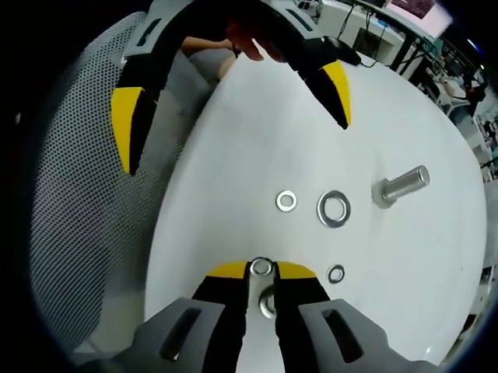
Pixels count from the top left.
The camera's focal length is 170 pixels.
In the actual world, the large bolt at column 386, row 192 is how far from the small washer at column 285, row 193?
A: 59 millimeters B: 104 millimeters
B
Any idea how wide the small washer at column 285, row 193 is?
A: 18 millimeters B: 39 millimeters C: 82 millimeters
A
What distance is the large bolt at column 386, row 192 from the camera at?
A: 83 millimeters B: 126 millimeters
B
